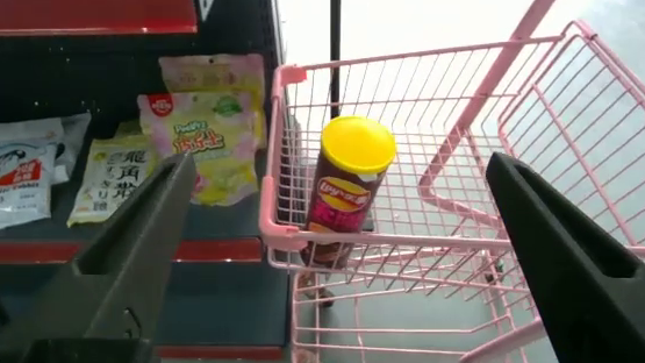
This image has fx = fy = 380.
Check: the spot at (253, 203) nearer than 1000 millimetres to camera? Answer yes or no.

yes

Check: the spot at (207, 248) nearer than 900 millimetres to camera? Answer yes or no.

yes

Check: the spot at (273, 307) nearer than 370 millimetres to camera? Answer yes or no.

no

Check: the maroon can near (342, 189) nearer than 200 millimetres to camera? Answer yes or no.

no

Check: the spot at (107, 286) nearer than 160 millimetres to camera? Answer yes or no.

yes

